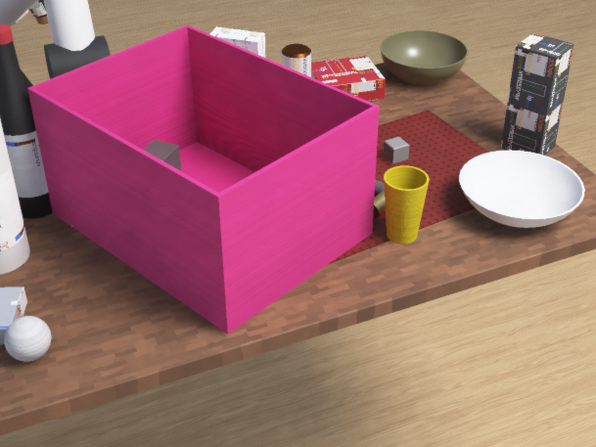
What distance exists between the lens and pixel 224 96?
1.441 m

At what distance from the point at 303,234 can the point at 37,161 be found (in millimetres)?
432

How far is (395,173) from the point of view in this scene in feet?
4.282

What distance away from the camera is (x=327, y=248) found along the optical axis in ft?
4.156

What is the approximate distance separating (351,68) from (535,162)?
1.435ft

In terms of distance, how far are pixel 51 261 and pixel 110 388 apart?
0.276 m

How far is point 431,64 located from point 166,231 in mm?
845

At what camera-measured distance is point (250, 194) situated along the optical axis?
42.55 inches

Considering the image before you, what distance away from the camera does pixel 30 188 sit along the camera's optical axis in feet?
4.428

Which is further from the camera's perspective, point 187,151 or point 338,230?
point 187,151

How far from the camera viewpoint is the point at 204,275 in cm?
114.5

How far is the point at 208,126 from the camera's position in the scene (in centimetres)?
151.0

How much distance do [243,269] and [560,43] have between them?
0.680 metres

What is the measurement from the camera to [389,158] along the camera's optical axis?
4.940ft

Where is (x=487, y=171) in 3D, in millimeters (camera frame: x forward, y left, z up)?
(1434, -310, 84)

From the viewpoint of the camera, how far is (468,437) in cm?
211.1

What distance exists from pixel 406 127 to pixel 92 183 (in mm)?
611

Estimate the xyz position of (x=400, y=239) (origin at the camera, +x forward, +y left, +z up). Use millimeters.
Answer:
(1316, -153, -23)

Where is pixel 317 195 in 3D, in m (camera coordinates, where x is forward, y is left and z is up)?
(1.191, -0.026, 0.038)
